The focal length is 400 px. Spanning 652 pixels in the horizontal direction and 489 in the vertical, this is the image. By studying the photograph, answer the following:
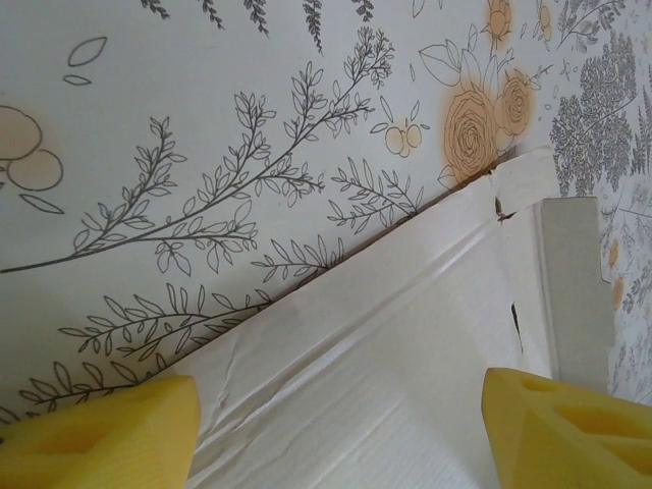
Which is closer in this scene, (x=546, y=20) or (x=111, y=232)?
(x=111, y=232)

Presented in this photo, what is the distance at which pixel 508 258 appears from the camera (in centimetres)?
19.6

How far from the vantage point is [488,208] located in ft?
0.588

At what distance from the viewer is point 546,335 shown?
0.771ft

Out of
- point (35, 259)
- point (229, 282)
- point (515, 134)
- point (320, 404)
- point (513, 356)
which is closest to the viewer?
point (35, 259)

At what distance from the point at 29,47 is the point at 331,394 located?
0.116 m

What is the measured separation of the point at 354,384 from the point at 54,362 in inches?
3.45

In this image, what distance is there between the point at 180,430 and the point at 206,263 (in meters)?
0.038

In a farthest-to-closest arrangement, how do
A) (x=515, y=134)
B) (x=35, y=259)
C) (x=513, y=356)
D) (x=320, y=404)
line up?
(x=513, y=356), (x=515, y=134), (x=320, y=404), (x=35, y=259)

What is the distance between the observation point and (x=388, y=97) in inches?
5.23

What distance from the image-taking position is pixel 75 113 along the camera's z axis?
0.078 meters

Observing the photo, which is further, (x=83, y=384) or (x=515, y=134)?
(x=515, y=134)

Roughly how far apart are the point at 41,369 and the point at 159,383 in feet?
0.074

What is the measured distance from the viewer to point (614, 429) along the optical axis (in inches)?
2.76

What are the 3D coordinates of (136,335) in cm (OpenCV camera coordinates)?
(-4.4, 2.1, 8.9)

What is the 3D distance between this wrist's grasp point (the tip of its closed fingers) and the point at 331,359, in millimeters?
33

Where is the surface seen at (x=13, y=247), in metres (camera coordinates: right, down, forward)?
(-0.060, 0.000, 0.074)

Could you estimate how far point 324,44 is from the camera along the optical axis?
114mm

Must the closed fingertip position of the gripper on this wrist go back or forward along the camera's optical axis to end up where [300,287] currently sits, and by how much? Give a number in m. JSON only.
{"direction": "forward", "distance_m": 0.023}

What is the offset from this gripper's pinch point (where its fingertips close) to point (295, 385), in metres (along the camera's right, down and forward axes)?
(-0.012, 0.008, 0.025)

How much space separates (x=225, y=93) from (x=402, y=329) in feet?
0.330

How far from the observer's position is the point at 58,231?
7.8 centimetres

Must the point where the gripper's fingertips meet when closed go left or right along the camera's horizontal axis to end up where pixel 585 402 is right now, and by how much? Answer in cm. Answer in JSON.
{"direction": "right", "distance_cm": 4.5}

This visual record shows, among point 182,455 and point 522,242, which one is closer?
point 182,455

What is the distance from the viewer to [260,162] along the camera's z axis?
10.5 cm

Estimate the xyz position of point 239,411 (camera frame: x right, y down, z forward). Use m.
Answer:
(-0.024, 0.045, 0.108)

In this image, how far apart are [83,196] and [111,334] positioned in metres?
0.030
